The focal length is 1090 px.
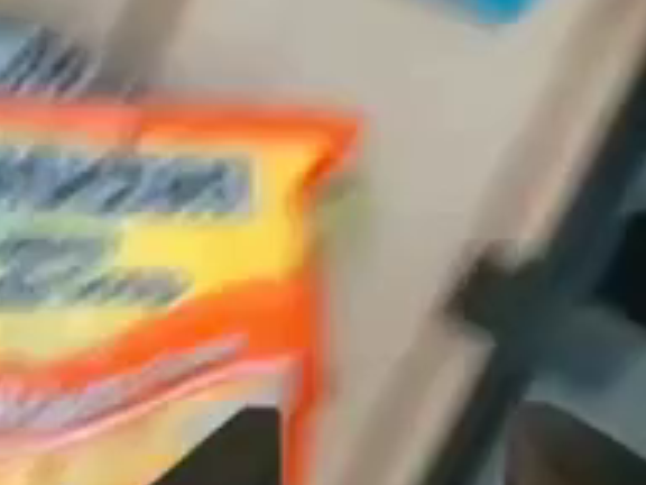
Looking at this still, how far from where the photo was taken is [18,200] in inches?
9.39

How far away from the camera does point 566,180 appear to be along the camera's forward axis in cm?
33.6

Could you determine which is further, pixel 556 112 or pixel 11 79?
pixel 556 112

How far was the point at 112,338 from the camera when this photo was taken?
0.820ft

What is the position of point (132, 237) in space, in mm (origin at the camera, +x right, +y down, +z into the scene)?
(-43, -1, 249)

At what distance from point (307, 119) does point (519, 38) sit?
9.9 centimetres

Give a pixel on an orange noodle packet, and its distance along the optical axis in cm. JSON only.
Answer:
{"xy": [18, 335], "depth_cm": 24.2}

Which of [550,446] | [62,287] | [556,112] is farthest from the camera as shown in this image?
[556,112]

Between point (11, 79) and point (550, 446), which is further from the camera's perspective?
point (11, 79)

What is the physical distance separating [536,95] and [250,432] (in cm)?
25.2

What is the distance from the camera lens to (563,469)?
0.292ft

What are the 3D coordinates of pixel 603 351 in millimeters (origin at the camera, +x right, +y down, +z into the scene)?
(89, 35, 347)

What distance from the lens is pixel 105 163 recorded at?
245 millimetres

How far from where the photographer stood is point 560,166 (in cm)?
33.6

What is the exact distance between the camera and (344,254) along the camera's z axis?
0.322 meters

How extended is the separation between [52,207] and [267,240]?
50 mm

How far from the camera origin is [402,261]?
1.075ft

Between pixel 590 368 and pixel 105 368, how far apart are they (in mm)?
168
